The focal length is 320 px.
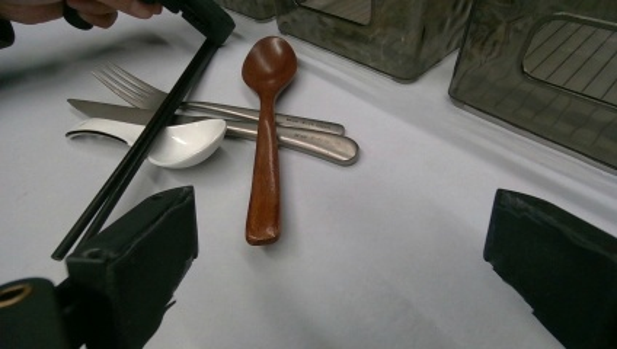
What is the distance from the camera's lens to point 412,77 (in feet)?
0.72

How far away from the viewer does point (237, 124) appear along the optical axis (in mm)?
203

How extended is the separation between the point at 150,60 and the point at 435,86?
0.25 meters

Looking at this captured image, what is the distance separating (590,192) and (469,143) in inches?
2.29

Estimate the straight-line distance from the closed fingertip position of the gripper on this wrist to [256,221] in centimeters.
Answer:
4.8

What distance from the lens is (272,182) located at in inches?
6.36

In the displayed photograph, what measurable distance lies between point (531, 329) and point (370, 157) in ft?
0.34

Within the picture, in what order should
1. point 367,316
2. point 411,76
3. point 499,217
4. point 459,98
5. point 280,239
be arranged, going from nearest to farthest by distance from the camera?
point 499,217, point 367,316, point 280,239, point 459,98, point 411,76

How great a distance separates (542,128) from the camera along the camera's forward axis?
170mm

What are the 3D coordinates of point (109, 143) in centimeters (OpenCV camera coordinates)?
(-13.8, -2.2, 21.8)

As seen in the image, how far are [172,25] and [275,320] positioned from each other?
0.34 m

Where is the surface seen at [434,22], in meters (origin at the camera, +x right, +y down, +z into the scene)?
(0.080, -0.097, 0.199)

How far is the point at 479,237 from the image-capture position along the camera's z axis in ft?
0.46

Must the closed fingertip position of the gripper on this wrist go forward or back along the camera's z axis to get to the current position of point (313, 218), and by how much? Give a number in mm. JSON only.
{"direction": "forward", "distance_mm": 46}

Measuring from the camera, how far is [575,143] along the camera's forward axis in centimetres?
16.2

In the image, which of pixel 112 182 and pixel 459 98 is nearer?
pixel 112 182

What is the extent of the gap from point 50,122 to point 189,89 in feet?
0.37

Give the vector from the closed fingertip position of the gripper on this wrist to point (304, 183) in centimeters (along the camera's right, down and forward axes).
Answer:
(-1.1, -0.1, 6.1)

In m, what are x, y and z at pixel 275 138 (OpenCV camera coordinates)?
(-0.019, -0.021, 0.185)

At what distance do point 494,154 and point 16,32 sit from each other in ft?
1.74

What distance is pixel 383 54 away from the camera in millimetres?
219

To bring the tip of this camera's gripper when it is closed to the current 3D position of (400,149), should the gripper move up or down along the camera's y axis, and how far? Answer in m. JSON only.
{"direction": "up", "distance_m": 0.021}

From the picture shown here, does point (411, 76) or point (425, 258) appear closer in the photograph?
point (425, 258)

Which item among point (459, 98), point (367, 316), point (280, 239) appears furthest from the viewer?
point (459, 98)

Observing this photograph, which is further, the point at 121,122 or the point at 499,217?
the point at 121,122

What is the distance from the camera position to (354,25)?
0.22 meters

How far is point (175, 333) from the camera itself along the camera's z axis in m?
0.13
